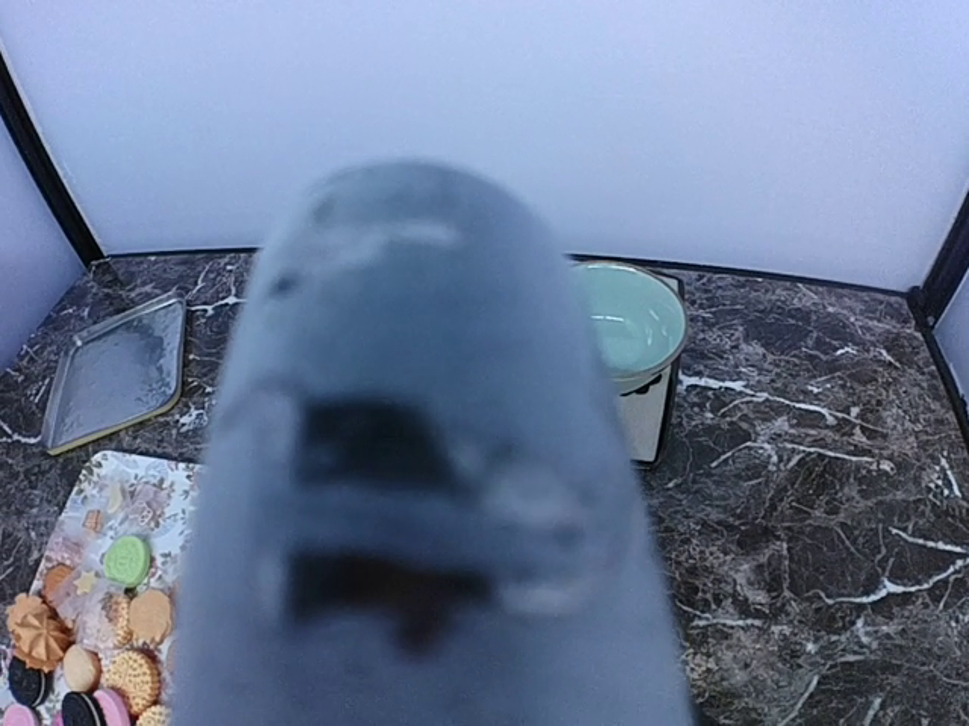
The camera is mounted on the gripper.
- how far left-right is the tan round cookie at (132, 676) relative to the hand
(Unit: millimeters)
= 231 to the left
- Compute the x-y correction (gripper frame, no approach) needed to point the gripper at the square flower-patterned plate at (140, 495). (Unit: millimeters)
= 281 to the left, then 172 down
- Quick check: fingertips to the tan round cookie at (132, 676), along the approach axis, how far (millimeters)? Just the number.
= 77
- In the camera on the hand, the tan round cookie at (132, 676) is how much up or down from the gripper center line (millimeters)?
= 215 down
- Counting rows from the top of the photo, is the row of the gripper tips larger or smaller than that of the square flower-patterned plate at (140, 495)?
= larger
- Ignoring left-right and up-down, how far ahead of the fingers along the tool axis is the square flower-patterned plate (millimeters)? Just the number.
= 222
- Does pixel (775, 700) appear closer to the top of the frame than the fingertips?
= no
